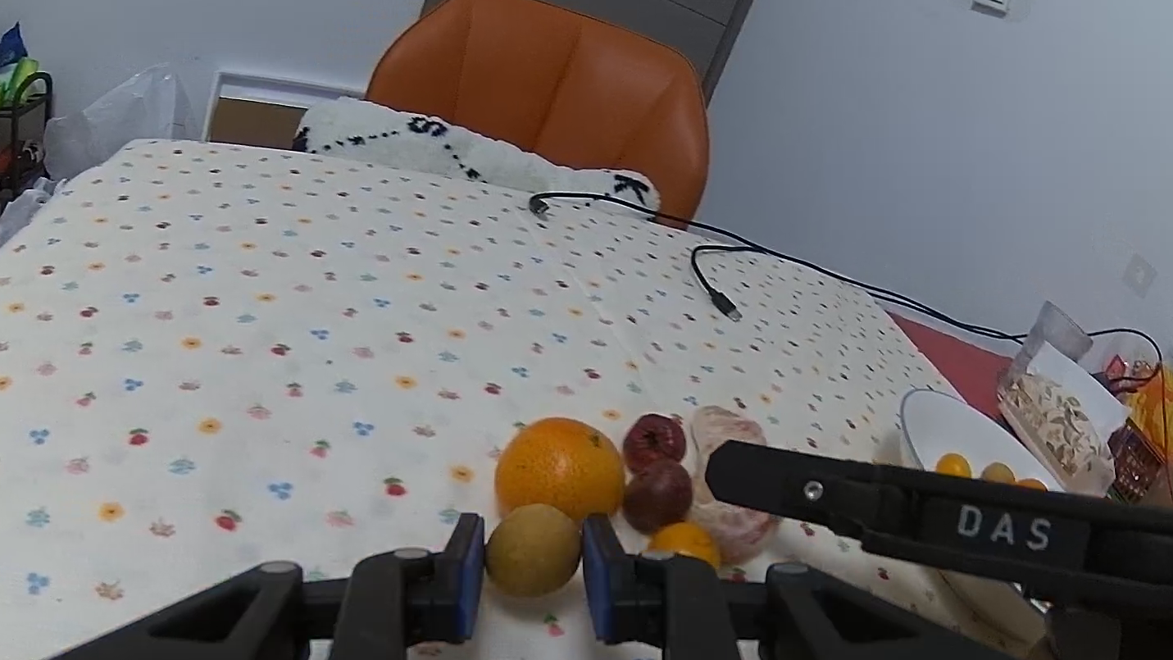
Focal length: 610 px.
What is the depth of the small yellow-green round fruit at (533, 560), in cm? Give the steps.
Physical size ≈ 2.4 cm
Endpoints: (533, 504), (533, 598)
Size in the image = 598 - 504 = 94 px
Depth = focal length * physical size / size in the image = 610 * 2.4 / 94 = 15.6 cm
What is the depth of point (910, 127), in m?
1.020
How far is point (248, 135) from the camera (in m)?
1.326
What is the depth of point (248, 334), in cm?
22.9
